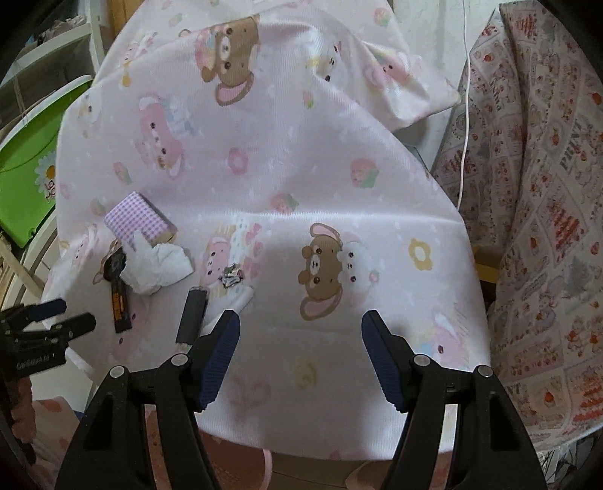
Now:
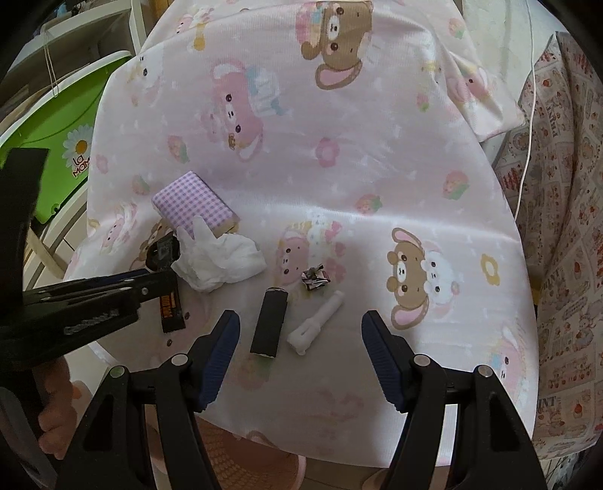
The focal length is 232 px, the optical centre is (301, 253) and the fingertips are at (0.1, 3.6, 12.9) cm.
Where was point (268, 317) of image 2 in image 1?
[189, 314]
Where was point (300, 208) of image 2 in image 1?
[226, 214]
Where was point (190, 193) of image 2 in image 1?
[133, 211]
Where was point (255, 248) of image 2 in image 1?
[183, 254]
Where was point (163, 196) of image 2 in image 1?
[112, 215]
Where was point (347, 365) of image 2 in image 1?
[257, 354]
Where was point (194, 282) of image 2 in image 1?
[136, 287]
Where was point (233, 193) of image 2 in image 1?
[171, 207]
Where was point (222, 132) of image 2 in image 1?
[153, 155]
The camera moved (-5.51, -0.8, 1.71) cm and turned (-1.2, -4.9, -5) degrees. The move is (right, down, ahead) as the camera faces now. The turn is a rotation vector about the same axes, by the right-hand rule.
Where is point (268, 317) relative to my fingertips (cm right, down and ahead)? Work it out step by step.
Match in image 1: (189, 314)
Lens distortion: too large to triangulate
Estimated depth ≈ 15.5 cm
Right of the camera ≈ -2.3 cm
Down from the camera ≈ 4.4 cm
From the fingertips = (right, down, depth) - fingertips = (-2.3, 4.4, 15.5) - (0.1, 3.6, 12.9) = (-2.4, 0.8, 2.6) cm
Would closing now pinch that exact spot? no
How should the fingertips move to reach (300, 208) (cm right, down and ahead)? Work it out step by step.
Match in image 1: (226, 214)
Lens distortion: too large to triangulate
Estimated depth ≈ 22.5 cm
Right of the camera = (x - centre x) * depth / focal length = (300 - 301) * 22.5 / 232 = -0.1 cm
Down from the camera = (y - centre y) * depth / focal length = (208 - 253) * 22.5 / 232 = -4.4 cm
From the fingertips = (right, down, depth) - fingertips = (-0.1, -4.4, 22.5) - (0.1, 3.6, 12.9) = (-0.2, -8.0, 9.6) cm
Would closing now pinch that exact spot? no
